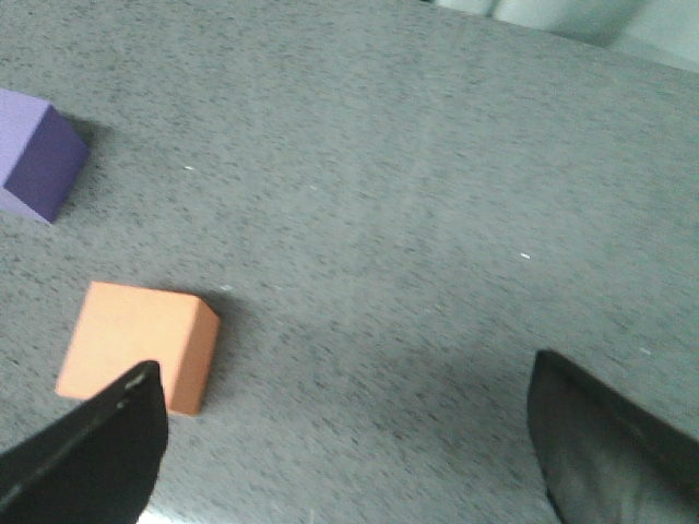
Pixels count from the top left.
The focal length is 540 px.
Going by the picture, should the purple foam cube at pixel (x=42, y=152) be shifted right or left to make it less off-centre?
(1) right
(2) left
1
Which of the gripper's sides, left or right, faces the purple foam cube at pixel (x=42, y=152) from the wrist camera's view?
(1) left
(2) right
1
If the photo is trimmed a little at a time from the bottom, which of the purple foam cube at pixel (x=42, y=152) or the orange foam cube at pixel (x=129, y=324) gets cut off first?
(1) the orange foam cube
(2) the purple foam cube
1
